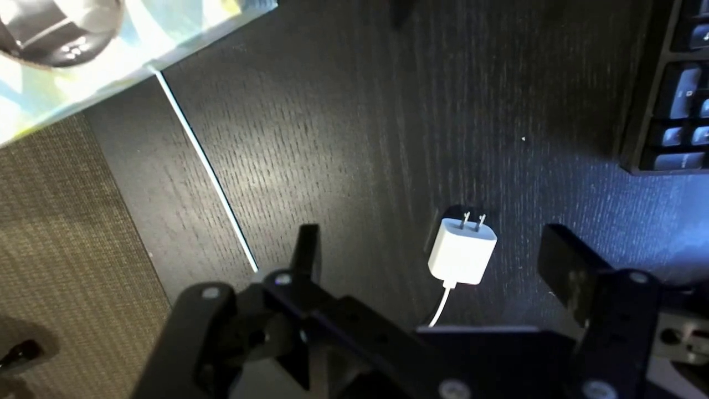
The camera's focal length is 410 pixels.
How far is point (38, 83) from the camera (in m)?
0.151
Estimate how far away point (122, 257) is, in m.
1.203
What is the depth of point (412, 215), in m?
0.337
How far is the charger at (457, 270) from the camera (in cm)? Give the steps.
Physical size ≈ 4.6 cm
Edges: (428, 261), (481, 278)
Size in pixels = √((481 - 428)² + (278 - 261)²) = 56 px
Distance from the camera = focal length × physical size / size in pixels = 410 × 4.6 / 56 = 33.7 cm
